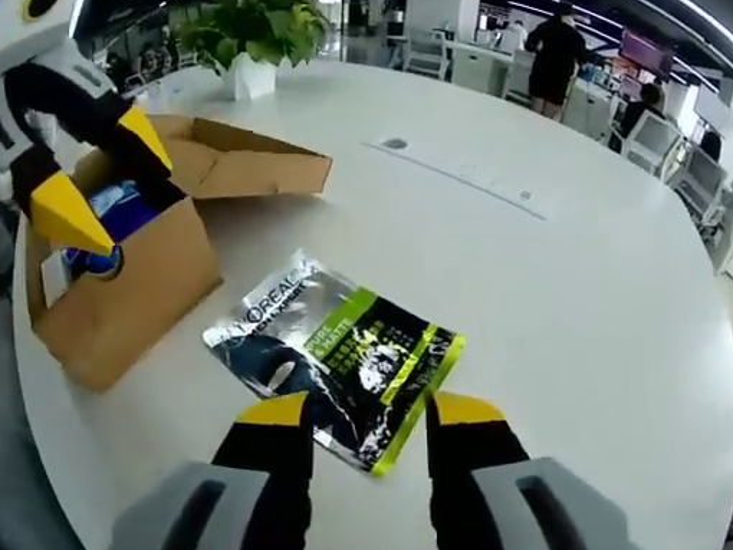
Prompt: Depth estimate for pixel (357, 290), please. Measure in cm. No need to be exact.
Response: 24 centimeters.

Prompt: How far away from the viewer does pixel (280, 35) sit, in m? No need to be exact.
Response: 0.46 meters.

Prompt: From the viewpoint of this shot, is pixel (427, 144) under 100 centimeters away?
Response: Yes.

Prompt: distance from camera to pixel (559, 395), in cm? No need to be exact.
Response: 18 centimeters.

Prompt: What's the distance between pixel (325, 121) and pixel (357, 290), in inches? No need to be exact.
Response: 15 inches.

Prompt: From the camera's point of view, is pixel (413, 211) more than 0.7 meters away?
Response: No.

